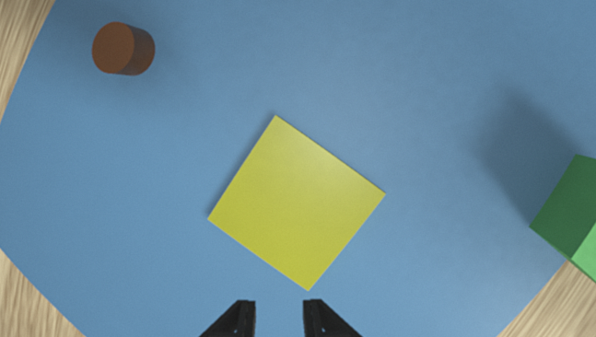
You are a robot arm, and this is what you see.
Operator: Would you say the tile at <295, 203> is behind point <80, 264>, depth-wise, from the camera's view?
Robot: no
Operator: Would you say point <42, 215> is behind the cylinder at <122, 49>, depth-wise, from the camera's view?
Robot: yes
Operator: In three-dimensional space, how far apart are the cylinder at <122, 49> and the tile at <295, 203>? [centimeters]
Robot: My estimate is 13.0 cm.
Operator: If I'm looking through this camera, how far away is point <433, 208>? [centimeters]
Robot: Roughly 20.6 cm.
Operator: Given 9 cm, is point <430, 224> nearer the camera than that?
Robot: no
